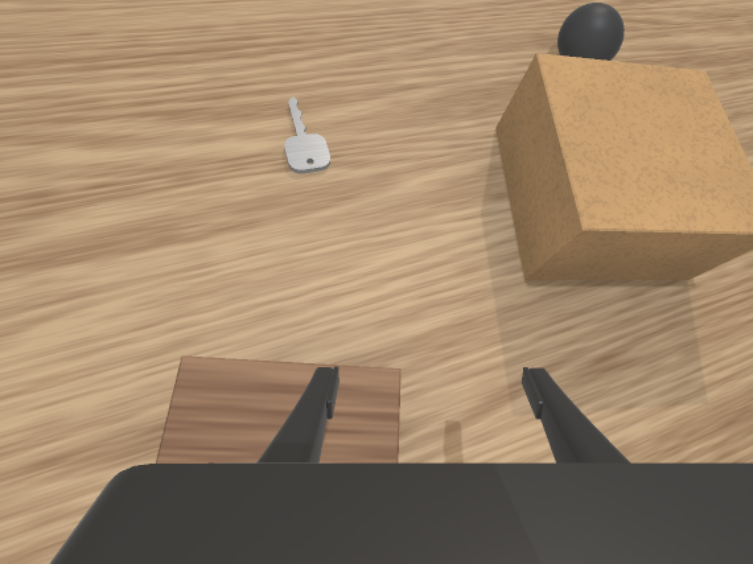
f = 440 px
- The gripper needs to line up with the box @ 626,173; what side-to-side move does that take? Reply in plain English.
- 0.096 metres to the right.
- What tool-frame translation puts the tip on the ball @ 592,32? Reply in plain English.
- To get to the ball @ 592,32: 0.117 metres to the right, 0.108 metres up and 0.210 metres forward.
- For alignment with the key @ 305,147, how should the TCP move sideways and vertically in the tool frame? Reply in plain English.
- About 0.061 metres to the left and 0.044 metres up.
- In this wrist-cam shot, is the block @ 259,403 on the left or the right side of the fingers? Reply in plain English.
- Pretty sure it's left.
